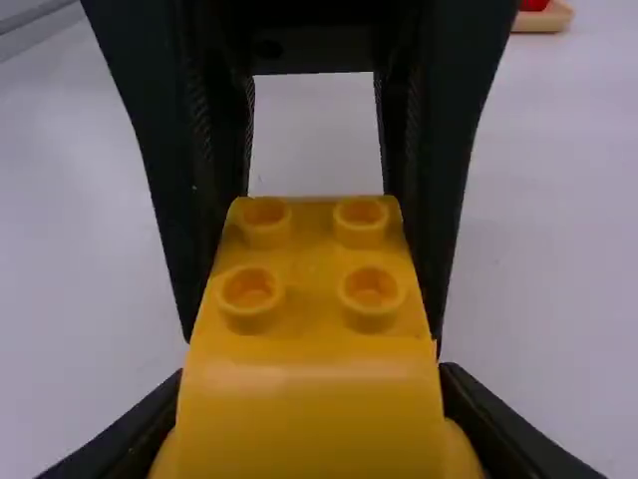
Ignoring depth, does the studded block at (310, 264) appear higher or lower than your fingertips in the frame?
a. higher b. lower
a.
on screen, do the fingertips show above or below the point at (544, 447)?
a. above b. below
a.
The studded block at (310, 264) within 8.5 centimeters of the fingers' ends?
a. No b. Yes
b.
